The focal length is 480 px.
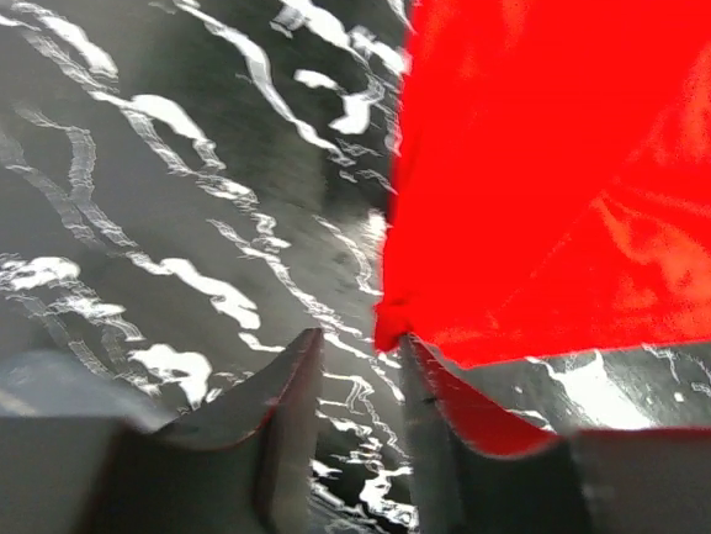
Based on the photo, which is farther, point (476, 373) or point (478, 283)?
point (476, 373)

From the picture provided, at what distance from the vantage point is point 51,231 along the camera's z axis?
23.1cm

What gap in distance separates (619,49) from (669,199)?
0.221 ft

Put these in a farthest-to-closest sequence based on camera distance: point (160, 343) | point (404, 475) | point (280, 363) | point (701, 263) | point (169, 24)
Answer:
point (404, 475), point (160, 343), point (701, 263), point (169, 24), point (280, 363)

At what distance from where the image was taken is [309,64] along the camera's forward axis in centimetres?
19.4

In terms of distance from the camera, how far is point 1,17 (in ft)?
0.637

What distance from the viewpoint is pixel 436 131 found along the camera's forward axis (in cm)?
19.8

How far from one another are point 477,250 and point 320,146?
8.4cm

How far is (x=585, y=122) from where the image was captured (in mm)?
192

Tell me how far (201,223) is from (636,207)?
19.5 centimetres

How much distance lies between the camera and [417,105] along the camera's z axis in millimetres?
197

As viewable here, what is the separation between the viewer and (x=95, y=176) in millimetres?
218

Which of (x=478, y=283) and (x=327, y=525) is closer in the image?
(x=478, y=283)

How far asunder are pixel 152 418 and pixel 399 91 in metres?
0.220

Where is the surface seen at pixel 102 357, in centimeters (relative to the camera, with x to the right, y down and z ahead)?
(-13.6, 4.9, 25.9)

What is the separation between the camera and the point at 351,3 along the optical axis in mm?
184

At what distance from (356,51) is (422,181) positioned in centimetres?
5.8

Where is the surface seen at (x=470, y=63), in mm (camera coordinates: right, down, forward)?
(45, -80, 189)

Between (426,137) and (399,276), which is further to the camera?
(399,276)

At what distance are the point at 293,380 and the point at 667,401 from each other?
23.9 cm

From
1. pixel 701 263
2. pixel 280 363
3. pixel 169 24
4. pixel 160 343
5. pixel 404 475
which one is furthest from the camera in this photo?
pixel 404 475

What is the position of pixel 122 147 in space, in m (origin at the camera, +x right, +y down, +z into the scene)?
(-0.102, -0.052, 0.212)

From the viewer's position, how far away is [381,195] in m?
0.214
